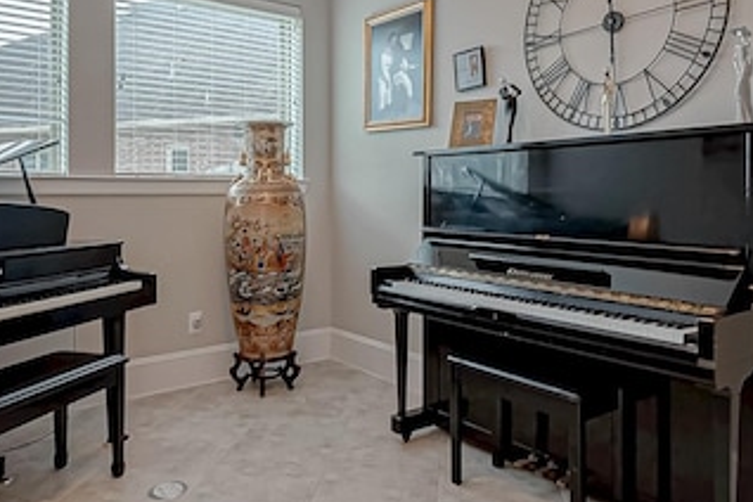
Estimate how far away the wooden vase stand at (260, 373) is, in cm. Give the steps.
Edges: (228, 372), (301, 370)
Actual size ≈ 39.8 cm
Size in the image = √((301 − 228)² + (372 − 370)²) = 73 px
Focal length ≈ 630 px
Distance = focal length × actual size / size in the image = 630 × 39.8 / 73 = 343.5 cm
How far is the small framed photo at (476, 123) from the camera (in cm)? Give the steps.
Edges: (473, 98), (473, 147)
Actual size ≈ 23.0 cm
Size in the image = 147 − 98 = 49 px
Distance = focal length × actual size / size in the image = 630 × 23.0 / 49 = 295.7 cm
